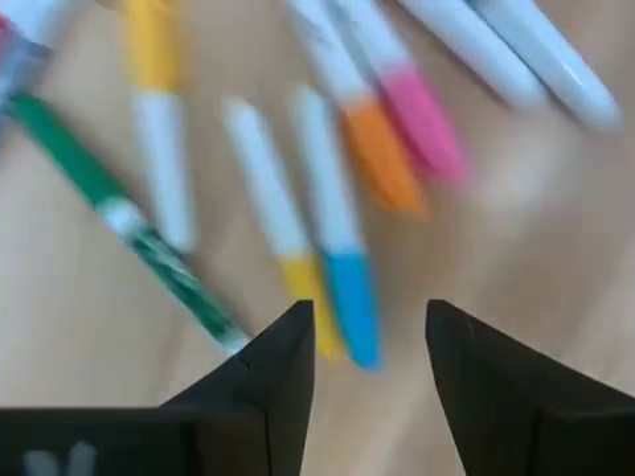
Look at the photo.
what depth is point x=132, y=117 at
(in centimetres) Tell me briefly. Its depth is about 14.8 cm.
dist point x=417, y=142 to point x=361, y=173 in centimetres? Tell me briefly. Just about 2.0 cm.
Estimate how far from the lens point x=361, y=173 is. (in centimetres) Tell me briefly. 13.8 cm, roughly.
What's the camera depth reading for point x=417, y=142 in centimetres? Tell me briefly. About 13.0 cm from the camera.
what depth is point x=177, y=269 at
(in centimetres) Tell me briefly. Looks like 15.1 cm.
At what distance from the camera does point x=236, y=74 appear in centimetres? Tell me briefly. 14.1 cm, roughly.
Quick one: depth of point x=536, y=124 in centimetres? Tell me briefly. Estimated at 13.0 cm.
Please report the distance between the lens and point x=127, y=275. (in centimetres) Tell me briefly. I'd say 15.9 cm.
